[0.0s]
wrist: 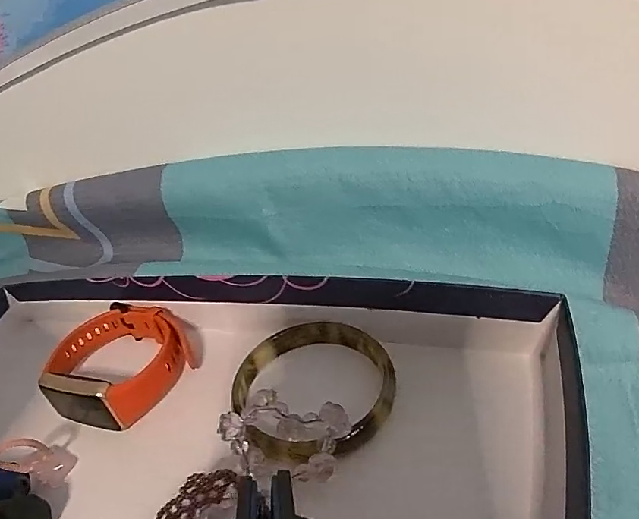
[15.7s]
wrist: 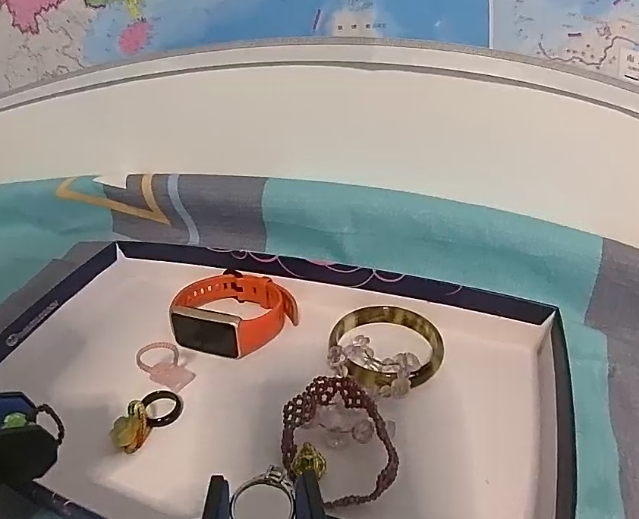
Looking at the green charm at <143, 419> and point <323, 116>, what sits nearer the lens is the green charm at <143, 419>.
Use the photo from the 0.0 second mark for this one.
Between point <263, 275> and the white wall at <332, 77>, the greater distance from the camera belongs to the white wall at <332, 77>.
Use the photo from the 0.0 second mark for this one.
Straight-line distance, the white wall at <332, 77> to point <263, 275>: 4.5 in.
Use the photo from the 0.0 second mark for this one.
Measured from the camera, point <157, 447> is 6.3 in away.
